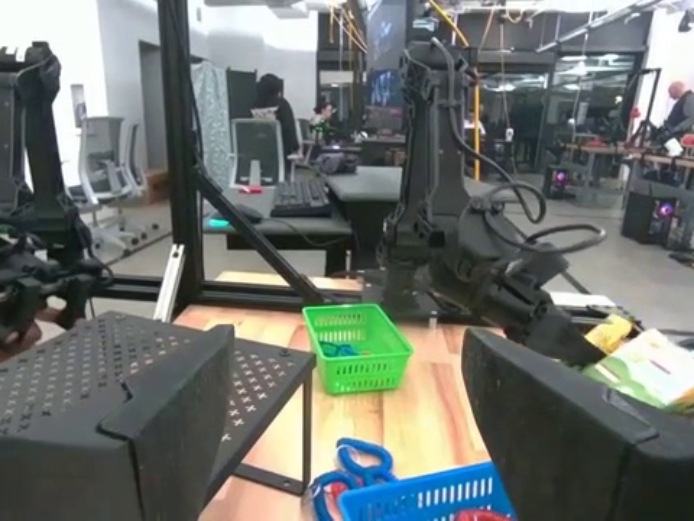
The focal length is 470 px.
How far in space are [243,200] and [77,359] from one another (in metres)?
1.016

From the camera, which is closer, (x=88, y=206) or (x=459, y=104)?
(x=459, y=104)

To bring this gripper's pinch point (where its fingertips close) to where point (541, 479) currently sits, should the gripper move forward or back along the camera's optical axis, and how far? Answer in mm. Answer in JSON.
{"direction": "back", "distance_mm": 31}

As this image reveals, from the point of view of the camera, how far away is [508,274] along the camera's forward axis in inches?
20.89

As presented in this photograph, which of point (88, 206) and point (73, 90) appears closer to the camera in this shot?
point (88, 206)

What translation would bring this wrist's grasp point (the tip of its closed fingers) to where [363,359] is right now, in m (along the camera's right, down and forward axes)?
(0.015, 0.096, 0.438)

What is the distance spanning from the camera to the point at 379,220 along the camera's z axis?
1117 millimetres

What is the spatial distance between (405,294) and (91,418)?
726 mm

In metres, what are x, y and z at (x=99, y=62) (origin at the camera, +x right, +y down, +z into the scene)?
(-2.292, -1.824, 4.168)

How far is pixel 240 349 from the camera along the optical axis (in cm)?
38.1

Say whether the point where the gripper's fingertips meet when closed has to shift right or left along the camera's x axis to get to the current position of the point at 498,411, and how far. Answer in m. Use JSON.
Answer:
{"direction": "right", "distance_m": 0.026}

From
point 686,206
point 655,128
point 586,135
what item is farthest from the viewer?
point 586,135

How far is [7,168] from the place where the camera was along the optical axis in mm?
564

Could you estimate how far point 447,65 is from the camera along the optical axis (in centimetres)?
63.8

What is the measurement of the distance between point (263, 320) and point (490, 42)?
514.9cm

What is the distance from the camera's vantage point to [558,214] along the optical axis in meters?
5.052

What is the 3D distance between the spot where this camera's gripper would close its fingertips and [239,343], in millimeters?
299

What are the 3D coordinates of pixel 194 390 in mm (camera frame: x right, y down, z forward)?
(-26, 22, 77)

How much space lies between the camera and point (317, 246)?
3.654 feet

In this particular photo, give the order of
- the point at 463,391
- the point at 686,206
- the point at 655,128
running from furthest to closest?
the point at 655,128 → the point at 686,206 → the point at 463,391

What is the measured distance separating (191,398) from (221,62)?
17.319ft

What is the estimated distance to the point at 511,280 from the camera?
536 millimetres

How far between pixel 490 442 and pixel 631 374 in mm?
490

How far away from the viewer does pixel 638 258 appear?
4194mm

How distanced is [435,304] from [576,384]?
2.339 ft

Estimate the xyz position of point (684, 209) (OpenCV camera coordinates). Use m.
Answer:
(2.970, -0.453, 4.329)

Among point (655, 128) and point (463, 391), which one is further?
point (655, 128)
